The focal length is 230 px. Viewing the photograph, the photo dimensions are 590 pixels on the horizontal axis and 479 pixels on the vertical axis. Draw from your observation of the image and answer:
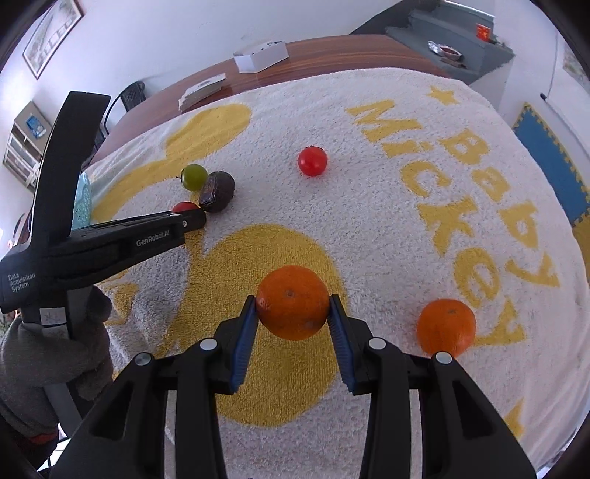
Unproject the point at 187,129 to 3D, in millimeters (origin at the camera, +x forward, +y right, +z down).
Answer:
(311, -175, -187)

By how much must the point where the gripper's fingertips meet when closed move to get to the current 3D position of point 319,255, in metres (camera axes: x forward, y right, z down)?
(0.034, 0.018, -0.027)

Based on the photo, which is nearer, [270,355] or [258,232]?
[270,355]

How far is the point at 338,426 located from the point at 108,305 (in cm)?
16.6

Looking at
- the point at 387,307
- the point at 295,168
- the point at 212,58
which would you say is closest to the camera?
the point at 387,307

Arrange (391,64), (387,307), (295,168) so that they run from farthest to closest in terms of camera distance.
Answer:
(391,64)
(295,168)
(387,307)

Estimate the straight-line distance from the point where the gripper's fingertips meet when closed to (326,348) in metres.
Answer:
0.037

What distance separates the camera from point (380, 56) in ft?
1.079

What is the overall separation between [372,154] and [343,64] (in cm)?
28.8

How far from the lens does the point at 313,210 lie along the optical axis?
0.183 m

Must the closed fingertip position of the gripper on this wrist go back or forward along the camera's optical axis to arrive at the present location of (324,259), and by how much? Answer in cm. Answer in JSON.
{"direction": "forward", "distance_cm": 3.1}

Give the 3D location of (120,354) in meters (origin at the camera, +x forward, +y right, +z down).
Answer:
(0.156, -0.172, 0.112)

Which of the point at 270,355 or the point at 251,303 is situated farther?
the point at 270,355

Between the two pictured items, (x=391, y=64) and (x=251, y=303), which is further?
(x=391, y=64)

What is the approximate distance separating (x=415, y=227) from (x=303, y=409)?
0.496 feet

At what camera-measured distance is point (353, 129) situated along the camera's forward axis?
8.65 inches

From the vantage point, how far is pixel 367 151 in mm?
200

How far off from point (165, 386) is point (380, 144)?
0.246 m

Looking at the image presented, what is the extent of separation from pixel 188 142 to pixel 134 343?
273 mm

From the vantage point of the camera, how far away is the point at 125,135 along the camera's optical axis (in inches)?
17.34

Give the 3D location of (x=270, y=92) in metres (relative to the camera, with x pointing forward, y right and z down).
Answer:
(0.302, -0.035, -0.238)

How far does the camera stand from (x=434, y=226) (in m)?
0.151

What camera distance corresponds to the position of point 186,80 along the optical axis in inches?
20.58

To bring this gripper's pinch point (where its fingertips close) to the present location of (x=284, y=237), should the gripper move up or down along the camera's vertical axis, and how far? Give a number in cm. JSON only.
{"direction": "up", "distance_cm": 4.1}

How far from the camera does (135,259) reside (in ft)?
0.305

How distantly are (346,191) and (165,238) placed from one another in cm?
14.3

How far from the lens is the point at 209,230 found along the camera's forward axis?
19.9 cm
